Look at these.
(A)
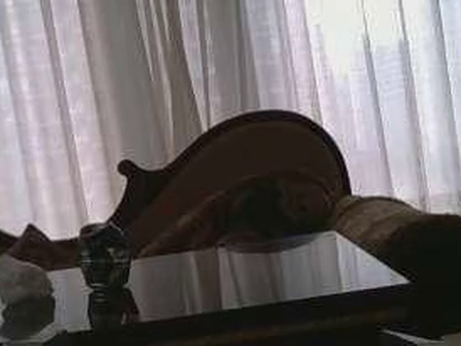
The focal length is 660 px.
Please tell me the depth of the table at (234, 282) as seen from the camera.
It's 90 cm away.
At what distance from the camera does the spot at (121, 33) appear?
298 cm, roughly.
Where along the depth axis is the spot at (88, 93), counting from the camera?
298 cm or so.
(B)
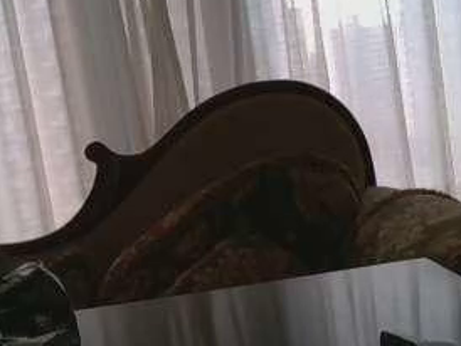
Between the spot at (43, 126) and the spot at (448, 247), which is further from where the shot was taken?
the spot at (43, 126)
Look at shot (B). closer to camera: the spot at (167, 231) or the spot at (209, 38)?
The spot at (167, 231) is nearer.
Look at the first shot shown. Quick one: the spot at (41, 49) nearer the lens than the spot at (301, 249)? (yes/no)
No
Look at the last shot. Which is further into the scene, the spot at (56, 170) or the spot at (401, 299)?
The spot at (56, 170) is further.
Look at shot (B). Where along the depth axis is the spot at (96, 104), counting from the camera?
The depth is 249 cm.
